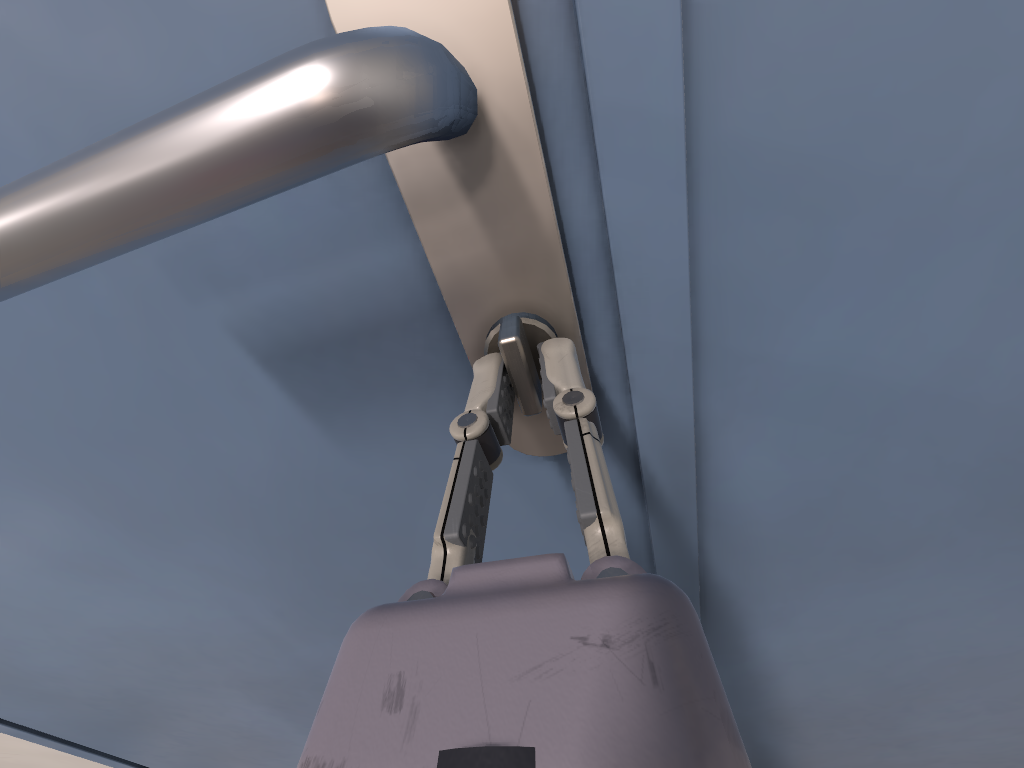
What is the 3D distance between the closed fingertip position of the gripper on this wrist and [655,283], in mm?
63

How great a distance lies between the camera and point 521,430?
0.587 ft

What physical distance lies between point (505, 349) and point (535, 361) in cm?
2.6

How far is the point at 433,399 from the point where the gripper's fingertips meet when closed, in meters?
0.066

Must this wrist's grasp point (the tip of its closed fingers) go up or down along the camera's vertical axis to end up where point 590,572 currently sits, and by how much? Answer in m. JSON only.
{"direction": "down", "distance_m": 0.030}

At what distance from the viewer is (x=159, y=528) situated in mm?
246

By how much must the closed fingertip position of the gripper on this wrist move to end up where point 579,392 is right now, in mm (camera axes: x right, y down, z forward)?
(14, 1, -26)

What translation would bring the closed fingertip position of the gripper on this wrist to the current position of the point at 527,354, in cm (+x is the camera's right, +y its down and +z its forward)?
(0.0, -1.2, 0.2)

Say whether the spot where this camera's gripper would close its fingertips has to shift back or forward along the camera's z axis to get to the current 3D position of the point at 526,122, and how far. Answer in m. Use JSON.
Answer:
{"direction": "back", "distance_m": 0.018}

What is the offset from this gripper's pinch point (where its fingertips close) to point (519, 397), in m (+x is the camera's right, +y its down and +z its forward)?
(-0.002, 0.004, 0.006)

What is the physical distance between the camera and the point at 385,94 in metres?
0.066

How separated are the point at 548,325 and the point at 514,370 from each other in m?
0.026

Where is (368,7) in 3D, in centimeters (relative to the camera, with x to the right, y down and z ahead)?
(-3.8, -10.0, 9.9)

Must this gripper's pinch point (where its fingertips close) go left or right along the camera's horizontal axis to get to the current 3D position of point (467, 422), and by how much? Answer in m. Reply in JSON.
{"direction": "left", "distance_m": 0.018}

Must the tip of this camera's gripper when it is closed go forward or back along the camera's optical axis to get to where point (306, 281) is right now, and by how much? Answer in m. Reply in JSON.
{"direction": "forward", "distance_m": 0.019}

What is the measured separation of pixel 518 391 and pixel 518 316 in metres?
0.027

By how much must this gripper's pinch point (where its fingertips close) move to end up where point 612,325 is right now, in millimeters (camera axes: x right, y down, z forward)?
(36, -26, 25)

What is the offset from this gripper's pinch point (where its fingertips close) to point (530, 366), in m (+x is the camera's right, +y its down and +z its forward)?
(0.001, -0.008, 0.003)

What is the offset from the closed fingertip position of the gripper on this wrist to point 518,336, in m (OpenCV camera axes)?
(-0.003, -0.017, -0.006)

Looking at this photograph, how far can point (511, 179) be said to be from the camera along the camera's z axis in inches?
4.73
